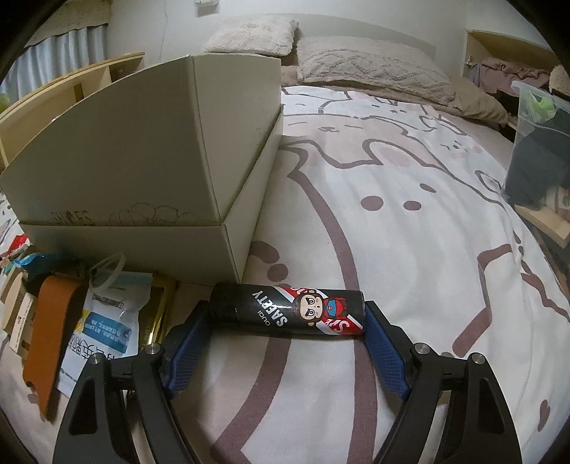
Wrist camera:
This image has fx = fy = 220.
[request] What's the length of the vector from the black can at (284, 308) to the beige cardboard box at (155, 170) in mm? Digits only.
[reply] 83
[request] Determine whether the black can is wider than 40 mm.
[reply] No
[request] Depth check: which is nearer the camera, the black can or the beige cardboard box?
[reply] beige cardboard box
